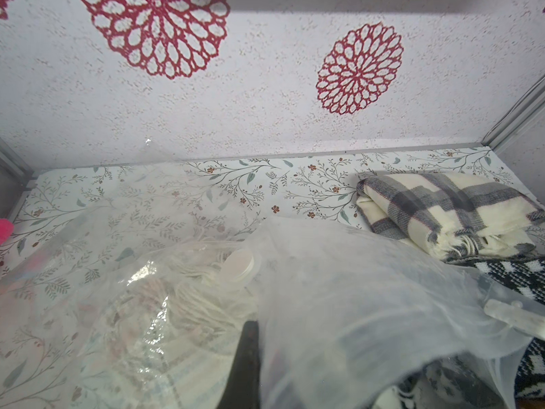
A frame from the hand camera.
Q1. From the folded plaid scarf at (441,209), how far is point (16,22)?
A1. 689 mm

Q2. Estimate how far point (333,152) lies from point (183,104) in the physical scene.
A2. 354 mm

